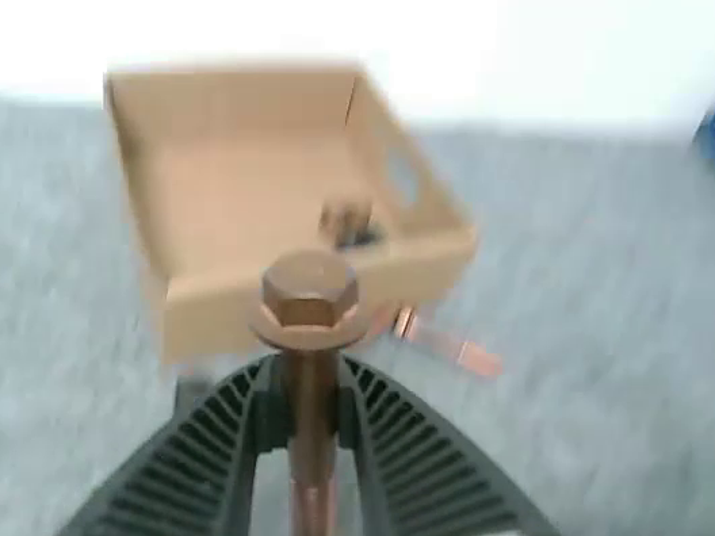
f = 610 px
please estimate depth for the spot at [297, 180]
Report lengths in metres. 0.467
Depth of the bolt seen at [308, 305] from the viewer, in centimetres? 10.2
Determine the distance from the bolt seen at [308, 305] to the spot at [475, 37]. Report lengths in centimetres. 46.7
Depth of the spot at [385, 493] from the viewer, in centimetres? 9.1
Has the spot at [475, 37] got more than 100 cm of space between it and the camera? No.
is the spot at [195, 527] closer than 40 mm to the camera No.
